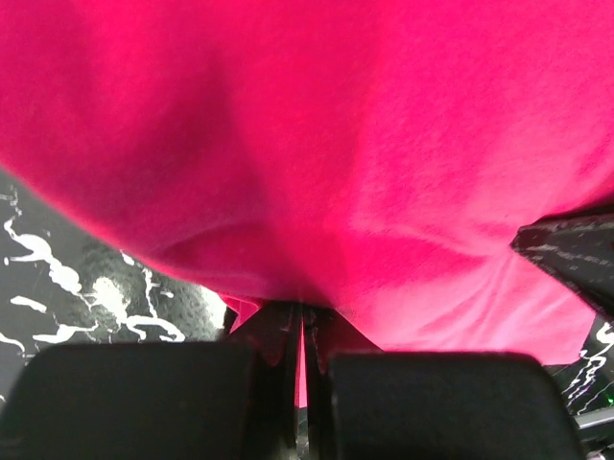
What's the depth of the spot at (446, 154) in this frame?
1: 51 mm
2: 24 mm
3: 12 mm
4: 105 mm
4

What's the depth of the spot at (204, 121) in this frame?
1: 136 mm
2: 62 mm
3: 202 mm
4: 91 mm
4

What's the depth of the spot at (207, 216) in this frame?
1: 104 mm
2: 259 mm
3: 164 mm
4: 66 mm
1

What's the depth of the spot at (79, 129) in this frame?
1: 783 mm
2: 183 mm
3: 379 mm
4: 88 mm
4

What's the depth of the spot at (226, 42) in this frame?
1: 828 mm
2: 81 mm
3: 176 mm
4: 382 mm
2

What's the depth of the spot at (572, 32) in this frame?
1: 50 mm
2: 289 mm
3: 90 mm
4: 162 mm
3

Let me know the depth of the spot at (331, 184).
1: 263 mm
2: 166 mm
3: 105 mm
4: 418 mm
3

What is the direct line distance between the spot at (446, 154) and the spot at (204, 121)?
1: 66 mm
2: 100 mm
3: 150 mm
1

